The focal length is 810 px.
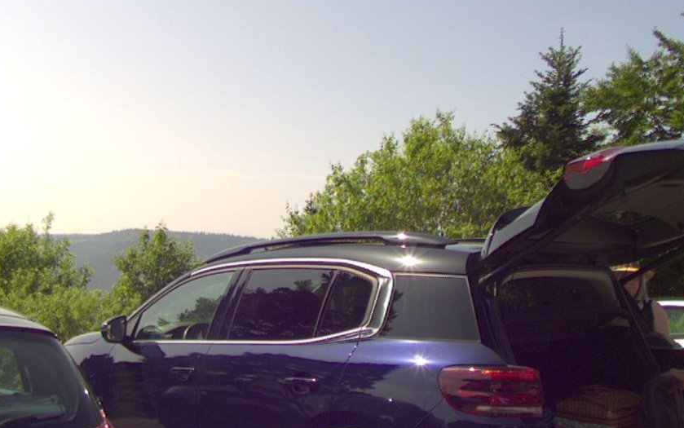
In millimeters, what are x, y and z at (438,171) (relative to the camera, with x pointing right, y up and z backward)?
(2574, 1097, -23297)

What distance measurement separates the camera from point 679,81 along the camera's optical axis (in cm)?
2260

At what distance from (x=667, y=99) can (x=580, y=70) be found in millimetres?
2788

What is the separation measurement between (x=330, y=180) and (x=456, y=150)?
414 centimetres

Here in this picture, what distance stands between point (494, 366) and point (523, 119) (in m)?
20.9

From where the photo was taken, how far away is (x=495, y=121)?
1013 inches

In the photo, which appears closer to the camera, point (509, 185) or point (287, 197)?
point (509, 185)

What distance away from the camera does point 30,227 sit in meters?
18.5

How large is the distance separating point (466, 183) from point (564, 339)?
16918mm

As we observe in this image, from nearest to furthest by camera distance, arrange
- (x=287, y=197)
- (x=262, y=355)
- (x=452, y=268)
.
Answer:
(x=452, y=268)
(x=262, y=355)
(x=287, y=197)

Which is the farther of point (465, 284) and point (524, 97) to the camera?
point (524, 97)

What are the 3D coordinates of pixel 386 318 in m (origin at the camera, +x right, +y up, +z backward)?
(0.18, -0.43, -3.50)

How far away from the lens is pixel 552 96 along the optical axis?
82.0ft

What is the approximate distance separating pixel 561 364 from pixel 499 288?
1.12 meters

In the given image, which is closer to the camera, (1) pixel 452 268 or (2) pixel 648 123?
(1) pixel 452 268

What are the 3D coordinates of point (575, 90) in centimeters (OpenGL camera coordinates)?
(665, 341, -2542)

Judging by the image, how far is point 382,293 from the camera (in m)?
3.60

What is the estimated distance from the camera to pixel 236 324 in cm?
418

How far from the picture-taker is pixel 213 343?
427cm

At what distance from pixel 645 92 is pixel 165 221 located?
60.7 ft

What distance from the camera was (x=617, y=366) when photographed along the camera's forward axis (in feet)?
13.8

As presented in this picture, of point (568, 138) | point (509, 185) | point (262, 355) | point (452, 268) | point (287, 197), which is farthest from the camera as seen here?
point (568, 138)

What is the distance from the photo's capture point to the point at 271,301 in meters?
4.37
